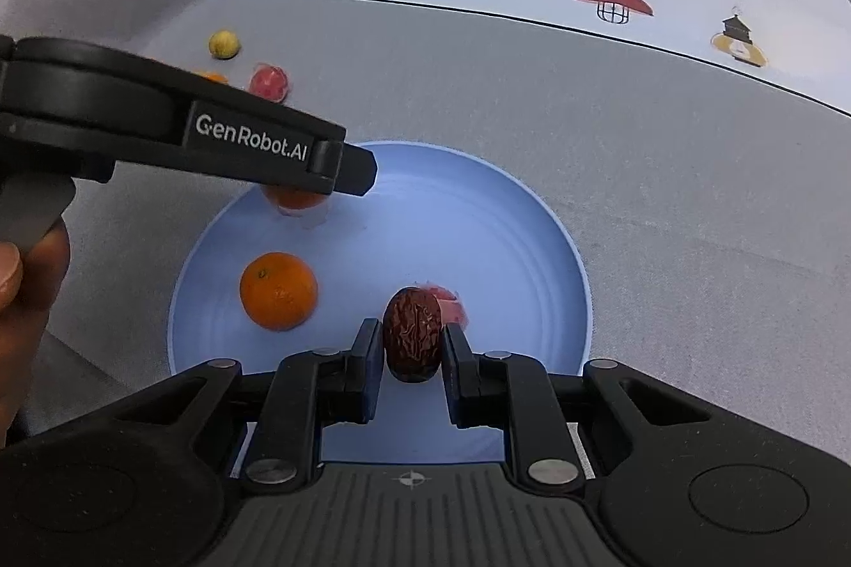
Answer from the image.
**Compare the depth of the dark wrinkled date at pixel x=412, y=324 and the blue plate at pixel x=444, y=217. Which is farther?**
blue plate

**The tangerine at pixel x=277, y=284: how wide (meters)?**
0.038

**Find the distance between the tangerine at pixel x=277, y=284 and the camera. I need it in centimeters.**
21.3

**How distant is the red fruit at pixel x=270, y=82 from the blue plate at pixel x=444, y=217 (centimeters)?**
16.9

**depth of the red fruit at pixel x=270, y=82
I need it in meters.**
0.329

